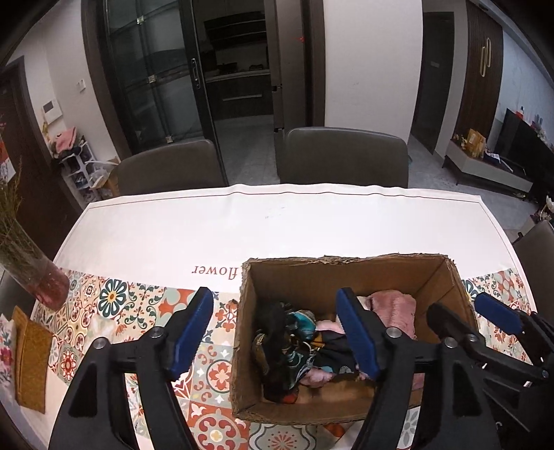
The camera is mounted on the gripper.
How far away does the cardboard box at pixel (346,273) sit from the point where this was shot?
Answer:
about 213 mm
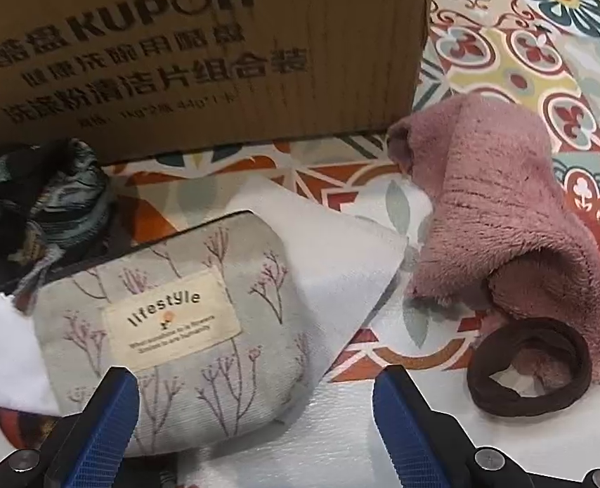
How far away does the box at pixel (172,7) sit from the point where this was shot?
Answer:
about 125 mm
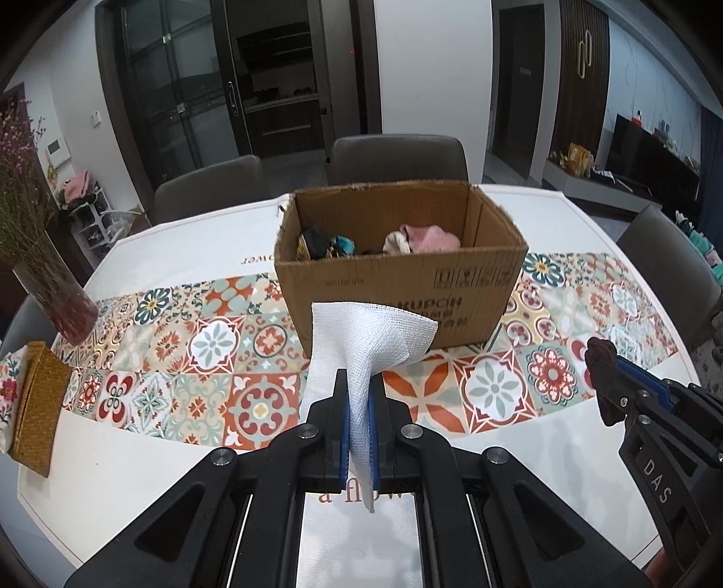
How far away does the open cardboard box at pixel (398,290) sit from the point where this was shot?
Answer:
about 247 mm
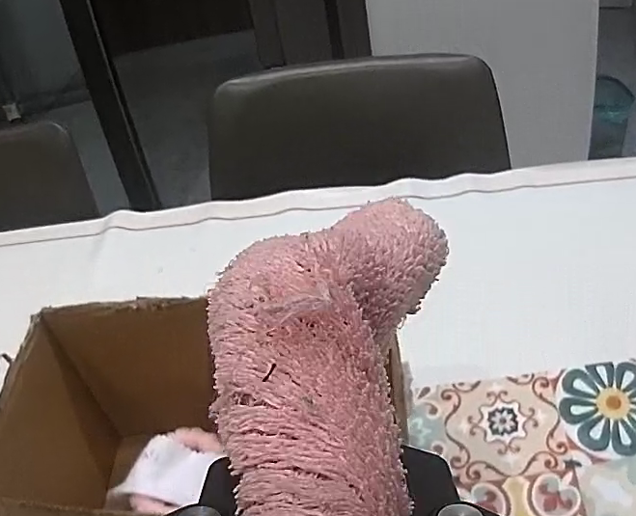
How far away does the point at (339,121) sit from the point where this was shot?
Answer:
about 726 mm
